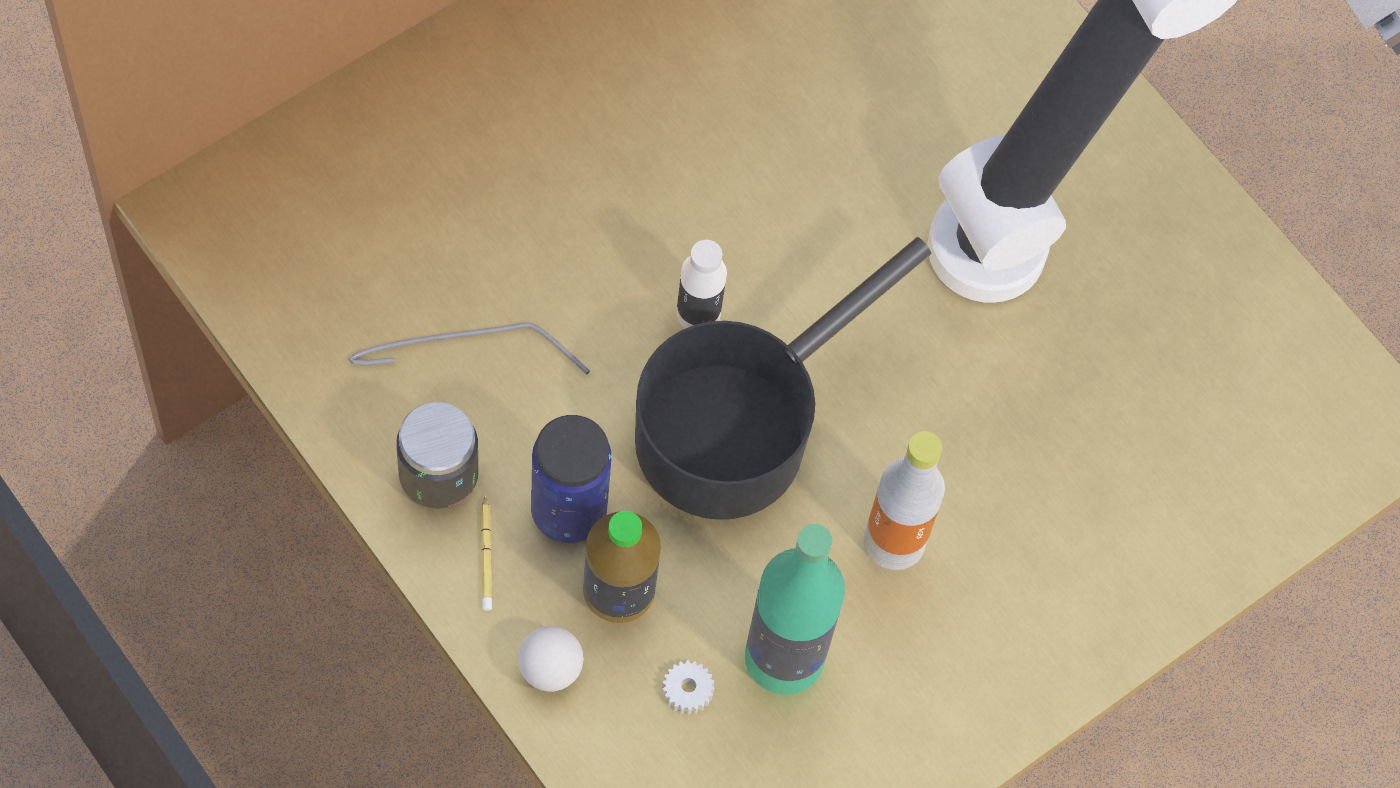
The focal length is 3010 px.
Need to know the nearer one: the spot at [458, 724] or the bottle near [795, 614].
bottle near [795, 614]
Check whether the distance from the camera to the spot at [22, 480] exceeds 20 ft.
no
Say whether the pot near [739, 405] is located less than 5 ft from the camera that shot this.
no
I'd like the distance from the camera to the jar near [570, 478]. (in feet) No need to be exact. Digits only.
9
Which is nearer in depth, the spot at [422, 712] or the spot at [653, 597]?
spot at [653, 597]
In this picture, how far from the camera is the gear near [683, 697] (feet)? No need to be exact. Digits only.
9
